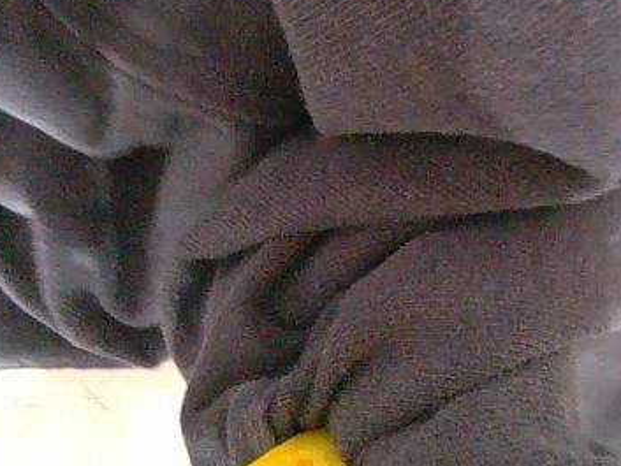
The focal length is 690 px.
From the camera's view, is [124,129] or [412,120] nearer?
[412,120]

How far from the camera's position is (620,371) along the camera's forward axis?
185 mm

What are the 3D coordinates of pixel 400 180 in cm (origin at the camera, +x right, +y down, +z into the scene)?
(1.2, -0.7, 9.3)

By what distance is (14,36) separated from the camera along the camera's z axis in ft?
0.392

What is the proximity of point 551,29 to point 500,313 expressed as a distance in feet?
0.111

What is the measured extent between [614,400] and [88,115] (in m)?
0.156

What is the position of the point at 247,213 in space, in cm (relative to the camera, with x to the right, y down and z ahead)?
(-0.9, -0.3, 10.4)

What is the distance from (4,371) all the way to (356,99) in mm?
136

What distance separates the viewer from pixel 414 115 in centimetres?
8.6

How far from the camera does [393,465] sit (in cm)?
7.6

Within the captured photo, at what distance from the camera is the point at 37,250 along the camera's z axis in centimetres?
14.7

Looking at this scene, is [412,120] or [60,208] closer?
[412,120]

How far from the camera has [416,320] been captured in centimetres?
8.4

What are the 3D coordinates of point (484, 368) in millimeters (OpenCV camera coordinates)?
(20, 16, 80)

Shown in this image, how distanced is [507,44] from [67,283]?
0.354 feet

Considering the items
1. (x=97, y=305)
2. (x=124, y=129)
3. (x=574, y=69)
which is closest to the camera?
(x=574, y=69)

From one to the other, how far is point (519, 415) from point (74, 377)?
0.135 m

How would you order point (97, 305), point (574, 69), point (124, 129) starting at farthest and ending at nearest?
1. point (97, 305)
2. point (124, 129)
3. point (574, 69)

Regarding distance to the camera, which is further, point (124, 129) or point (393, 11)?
point (124, 129)

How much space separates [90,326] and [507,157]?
0.102m

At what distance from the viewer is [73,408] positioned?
184 millimetres

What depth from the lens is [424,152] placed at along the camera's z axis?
92mm

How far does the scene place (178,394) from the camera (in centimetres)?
18.4
